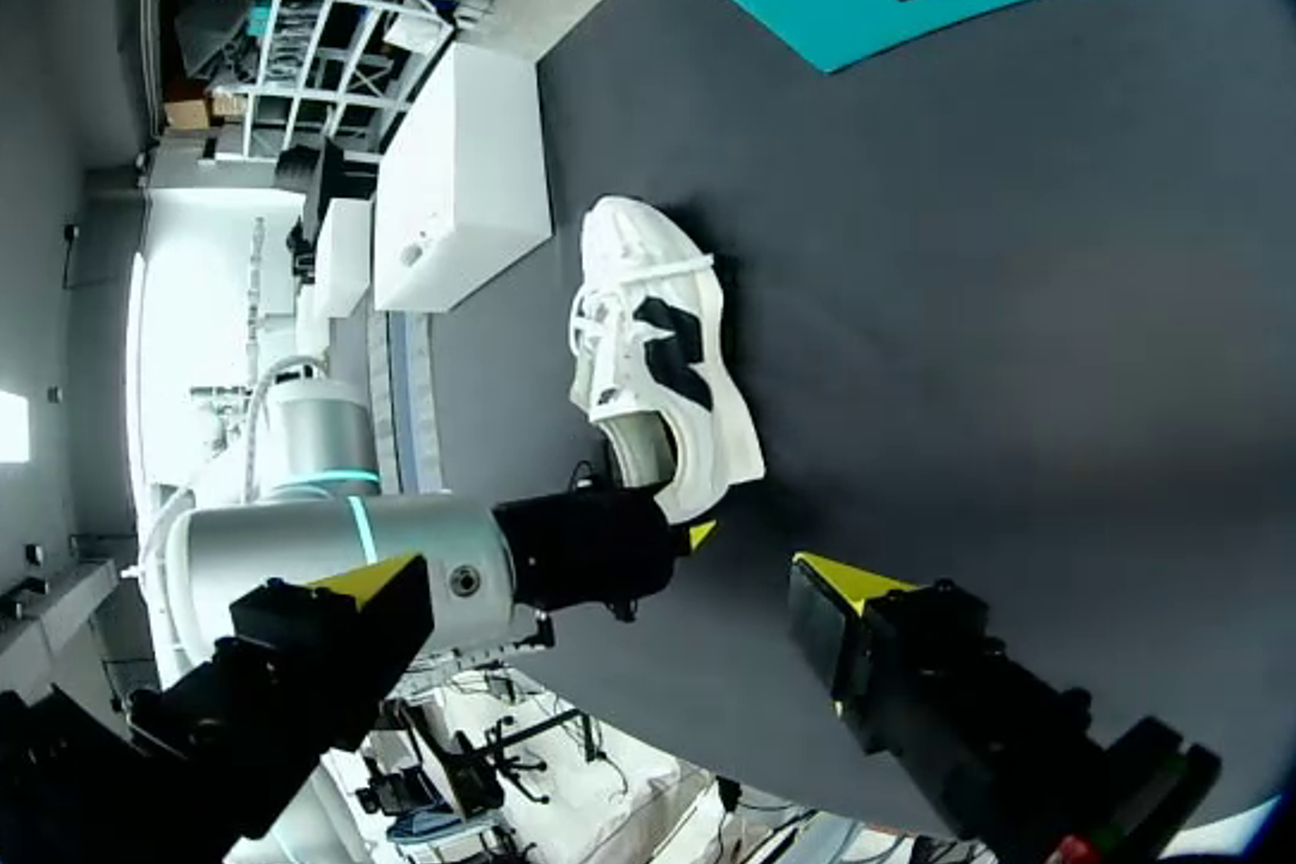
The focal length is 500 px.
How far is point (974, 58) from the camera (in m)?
0.233
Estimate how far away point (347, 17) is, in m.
2.901
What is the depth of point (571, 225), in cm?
60.1
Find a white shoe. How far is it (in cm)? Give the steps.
Pixel: (648, 316)
Edges: (575, 376), (719, 341)
Span in pixels = sqrt((719 - 575)**2 + (376 - 341)**2) = 148 px
Actual span ~ 12.4 cm
Distance = focal length * actual span / span in pixels = 500 * 12.4 / 148 = 41.9 cm
